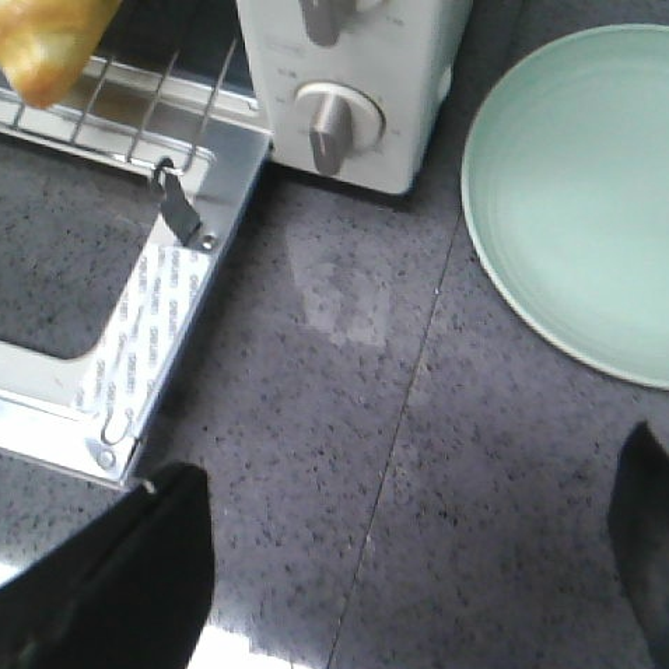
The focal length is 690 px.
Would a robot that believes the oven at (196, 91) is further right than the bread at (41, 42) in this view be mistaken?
no
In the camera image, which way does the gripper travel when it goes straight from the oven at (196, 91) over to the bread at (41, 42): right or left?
left
